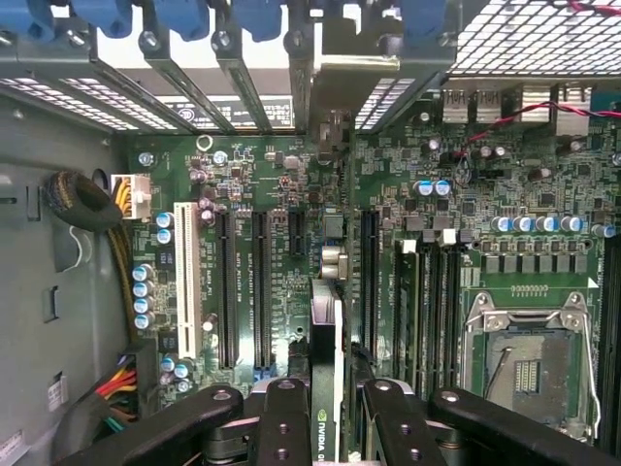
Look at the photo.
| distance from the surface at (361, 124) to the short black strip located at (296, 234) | 6.8 centimeters |
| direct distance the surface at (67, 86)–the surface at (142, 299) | 12.2 centimeters |
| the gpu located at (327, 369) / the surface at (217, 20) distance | 10.8 centimeters |
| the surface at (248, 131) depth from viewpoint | 21.0 centimeters |
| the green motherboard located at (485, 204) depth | 21.9 centimeters |
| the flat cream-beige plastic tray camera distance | not found |
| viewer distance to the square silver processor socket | 22.6 centimeters |
